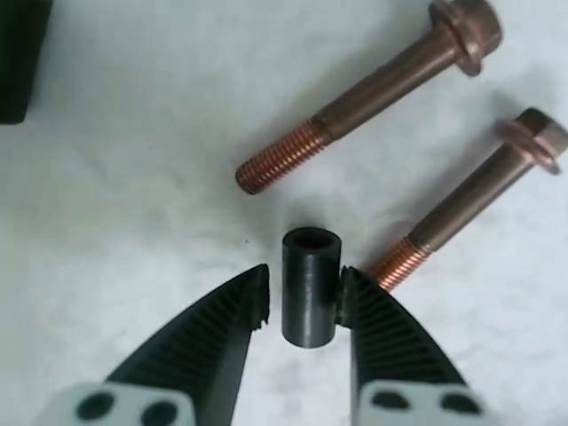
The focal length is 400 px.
need width of the sleeve 0.7 inches
How much length does the sleeve have? 1.5 inches
